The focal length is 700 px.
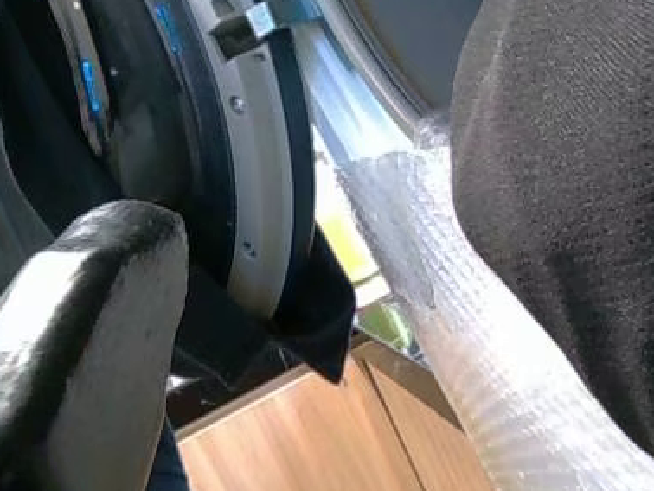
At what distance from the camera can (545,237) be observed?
8.5 centimetres

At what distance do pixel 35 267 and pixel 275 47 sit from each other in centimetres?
31.2

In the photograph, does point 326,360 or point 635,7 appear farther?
point 326,360

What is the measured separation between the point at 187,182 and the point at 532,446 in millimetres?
247

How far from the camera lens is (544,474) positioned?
27.3 centimetres

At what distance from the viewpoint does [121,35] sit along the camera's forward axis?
0.40 m

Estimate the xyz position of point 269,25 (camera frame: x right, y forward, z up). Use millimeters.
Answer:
(-29, 354, 111)

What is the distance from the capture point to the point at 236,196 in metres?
0.42

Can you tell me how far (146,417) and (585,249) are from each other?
0.05m

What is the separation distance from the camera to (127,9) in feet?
1.29

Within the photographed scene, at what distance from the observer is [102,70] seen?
15.44 inches

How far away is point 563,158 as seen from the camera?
3.16 inches

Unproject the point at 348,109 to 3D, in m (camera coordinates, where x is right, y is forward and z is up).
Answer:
(0.012, 0.383, 0.074)

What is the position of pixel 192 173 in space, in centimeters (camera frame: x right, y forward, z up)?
(-7.8, 41.8, 4.2)

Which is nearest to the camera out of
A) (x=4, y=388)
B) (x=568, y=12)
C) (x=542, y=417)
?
(x=4, y=388)

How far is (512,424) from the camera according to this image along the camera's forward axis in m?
0.29

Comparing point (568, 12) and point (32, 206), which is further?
point (32, 206)

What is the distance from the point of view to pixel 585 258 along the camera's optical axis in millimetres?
78

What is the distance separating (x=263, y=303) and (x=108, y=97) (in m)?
0.15

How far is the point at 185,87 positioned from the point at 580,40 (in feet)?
1.14

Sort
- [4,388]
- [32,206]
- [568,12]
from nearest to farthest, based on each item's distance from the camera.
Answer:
[4,388] → [568,12] → [32,206]

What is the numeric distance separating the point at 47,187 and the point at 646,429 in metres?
0.36

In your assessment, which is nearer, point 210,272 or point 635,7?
point 635,7
